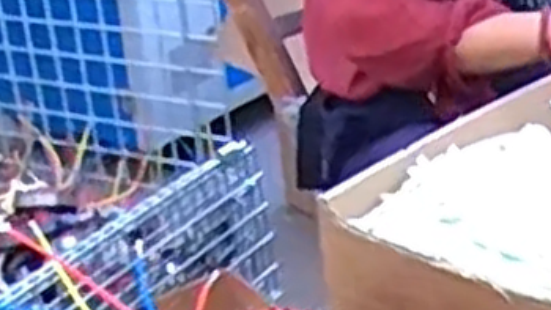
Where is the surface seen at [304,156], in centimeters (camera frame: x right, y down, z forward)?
(3.5, 0.2, 129.2)

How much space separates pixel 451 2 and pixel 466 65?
0.226 feet

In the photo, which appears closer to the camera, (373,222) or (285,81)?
(373,222)

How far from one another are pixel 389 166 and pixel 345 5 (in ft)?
1.349

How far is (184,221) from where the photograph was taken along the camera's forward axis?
1447mm

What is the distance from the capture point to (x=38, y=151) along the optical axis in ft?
5.826

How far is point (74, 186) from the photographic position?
161.6 centimetres

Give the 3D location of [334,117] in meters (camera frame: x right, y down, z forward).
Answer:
(0.068, -0.043, 1.250)

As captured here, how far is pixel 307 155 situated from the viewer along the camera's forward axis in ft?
4.234

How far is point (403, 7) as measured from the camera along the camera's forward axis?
1.105m

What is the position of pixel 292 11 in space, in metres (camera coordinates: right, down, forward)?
(0.022, -0.185, 1.422)

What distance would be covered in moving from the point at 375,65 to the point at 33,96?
2.498 ft

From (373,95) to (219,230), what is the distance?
15.49 inches

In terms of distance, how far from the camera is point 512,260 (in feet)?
2.198

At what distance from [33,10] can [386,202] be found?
1008mm

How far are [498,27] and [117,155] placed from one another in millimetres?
765

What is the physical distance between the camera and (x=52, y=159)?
176.3 centimetres

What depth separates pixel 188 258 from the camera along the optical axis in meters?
1.473

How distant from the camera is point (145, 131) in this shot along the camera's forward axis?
1687 millimetres
